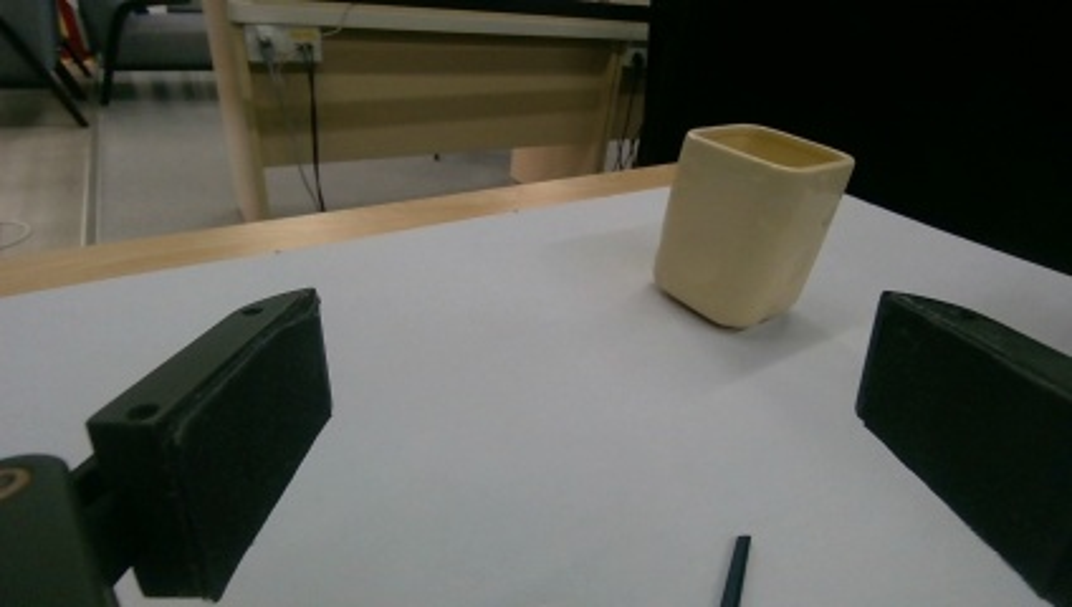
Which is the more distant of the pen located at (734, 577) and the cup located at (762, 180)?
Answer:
Depth comparison of the pen located at (734, 577) and the cup located at (762, 180): the farther is the cup.
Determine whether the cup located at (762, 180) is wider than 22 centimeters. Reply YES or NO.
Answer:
NO
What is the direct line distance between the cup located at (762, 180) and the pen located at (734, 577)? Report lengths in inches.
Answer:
A string stretched from the cup located at (762, 180) to the pen located at (734, 577) would measure 8.1 inches.
